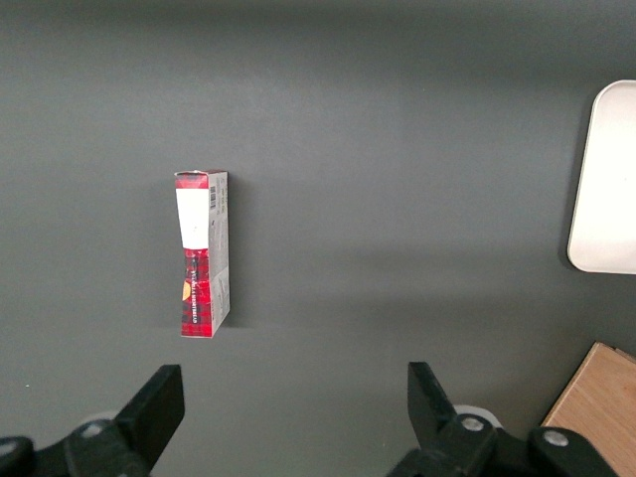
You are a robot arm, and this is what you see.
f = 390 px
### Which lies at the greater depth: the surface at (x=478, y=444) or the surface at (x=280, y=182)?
That would be the surface at (x=280, y=182).

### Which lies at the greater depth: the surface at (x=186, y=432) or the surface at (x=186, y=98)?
That would be the surface at (x=186, y=432).

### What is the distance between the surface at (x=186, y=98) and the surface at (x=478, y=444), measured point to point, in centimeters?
My estimate is 52.7 cm.

